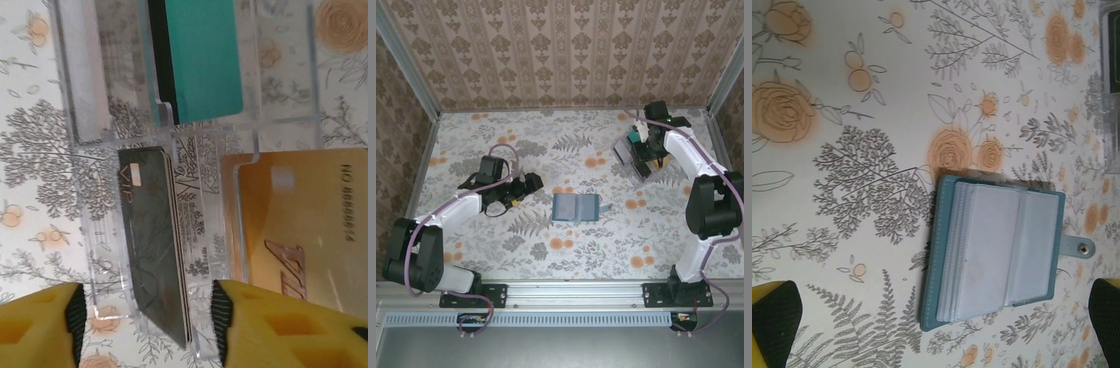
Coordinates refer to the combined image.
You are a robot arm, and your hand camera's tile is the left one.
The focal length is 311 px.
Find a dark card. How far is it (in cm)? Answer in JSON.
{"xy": [154, 233], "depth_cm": 14.1}
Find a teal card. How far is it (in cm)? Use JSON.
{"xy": [202, 51], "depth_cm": 12.3}
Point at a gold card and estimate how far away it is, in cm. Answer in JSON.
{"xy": [309, 233], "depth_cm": 11.0}
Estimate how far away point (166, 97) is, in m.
0.136
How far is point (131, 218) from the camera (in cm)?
15.9
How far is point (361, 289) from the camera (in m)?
0.101
